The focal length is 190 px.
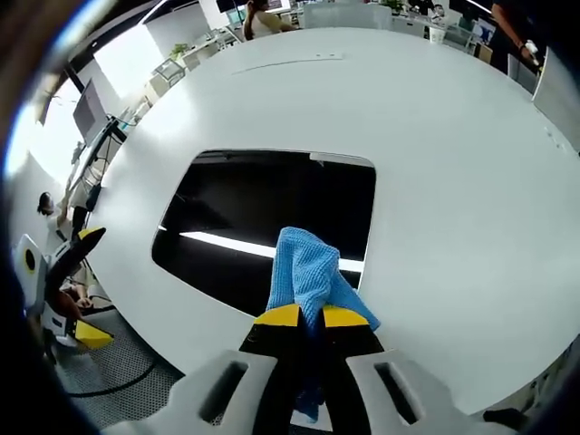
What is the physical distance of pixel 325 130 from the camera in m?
0.205

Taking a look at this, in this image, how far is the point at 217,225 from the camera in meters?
0.174

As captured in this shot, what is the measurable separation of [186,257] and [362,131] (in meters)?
0.237

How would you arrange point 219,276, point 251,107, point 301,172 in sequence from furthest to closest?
1. point 251,107
2. point 301,172
3. point 219,276

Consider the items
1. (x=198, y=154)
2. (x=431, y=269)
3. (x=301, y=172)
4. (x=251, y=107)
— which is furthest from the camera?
(x=251, y=107)

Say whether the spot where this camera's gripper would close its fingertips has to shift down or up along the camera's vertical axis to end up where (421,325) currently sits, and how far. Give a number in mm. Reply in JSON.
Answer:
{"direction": "down", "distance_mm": 27}

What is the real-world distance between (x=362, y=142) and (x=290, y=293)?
168 mm

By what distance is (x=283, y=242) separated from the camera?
0.430 ft

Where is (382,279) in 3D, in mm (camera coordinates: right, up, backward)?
(63, -45, -131)

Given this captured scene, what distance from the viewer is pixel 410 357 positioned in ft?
0.330

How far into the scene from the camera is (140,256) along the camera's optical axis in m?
0.188

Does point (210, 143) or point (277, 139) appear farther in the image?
point (210, 143)

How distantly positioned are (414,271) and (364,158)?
0.118 m

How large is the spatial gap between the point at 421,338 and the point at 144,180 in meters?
0.438

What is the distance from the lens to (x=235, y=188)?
18.8cm

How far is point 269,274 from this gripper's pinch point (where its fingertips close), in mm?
42

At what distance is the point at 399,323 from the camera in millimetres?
115

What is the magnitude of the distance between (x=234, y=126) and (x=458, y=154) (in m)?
0.309

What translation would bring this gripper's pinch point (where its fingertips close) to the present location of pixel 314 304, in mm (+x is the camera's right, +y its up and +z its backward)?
(-4, 10, 30)

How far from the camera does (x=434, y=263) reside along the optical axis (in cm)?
12.7

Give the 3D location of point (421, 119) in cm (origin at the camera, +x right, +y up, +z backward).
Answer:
(16.5, 13.8, -19.3)

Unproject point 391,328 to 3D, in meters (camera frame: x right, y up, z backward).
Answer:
(0.069, -0.081, -0.115)

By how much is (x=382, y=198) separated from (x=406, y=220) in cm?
2.9

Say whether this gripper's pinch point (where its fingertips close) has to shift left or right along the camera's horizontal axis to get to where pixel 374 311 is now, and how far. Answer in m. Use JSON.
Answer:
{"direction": "right", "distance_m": 0.044}

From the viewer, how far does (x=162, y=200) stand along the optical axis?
217mm

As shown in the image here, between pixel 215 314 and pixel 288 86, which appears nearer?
pixel 215 314

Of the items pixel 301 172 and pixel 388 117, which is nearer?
pixel 301 172
